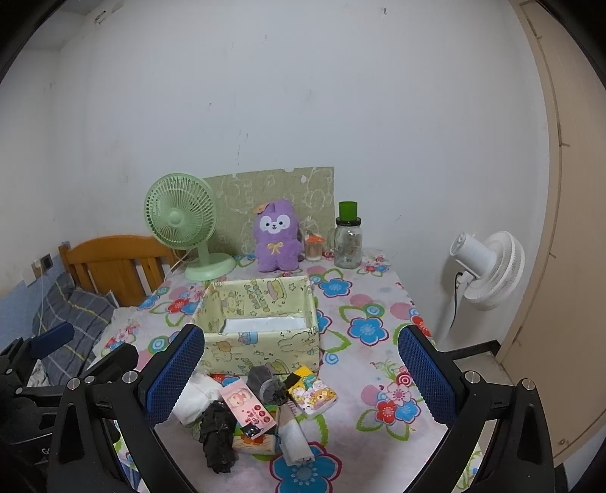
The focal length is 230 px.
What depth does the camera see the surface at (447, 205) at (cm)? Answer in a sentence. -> From the viewpoint of this photo, the surface at (447, 205) is 70.9 centimeters away.
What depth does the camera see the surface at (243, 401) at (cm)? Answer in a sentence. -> From the viewpoint of this photo, the surface at (243, 401) is 26.3 centimeters away.
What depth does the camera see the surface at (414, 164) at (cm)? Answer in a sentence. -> From the viewpoint of this photo, the surface at (414, 164) is 66.4 centimeters away.
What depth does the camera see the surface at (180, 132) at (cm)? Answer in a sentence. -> From the viewpoint of this photo, the surface at (180, 132) is 63.8 centimeters away.
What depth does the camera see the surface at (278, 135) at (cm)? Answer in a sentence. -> From the viewpoint of this photo, the surface at (278, 135) is 65.1 centimeters away.
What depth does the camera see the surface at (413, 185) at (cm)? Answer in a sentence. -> From the viewpoint of this photo, the surface at (413, 185) is 69.3 centimeters away.
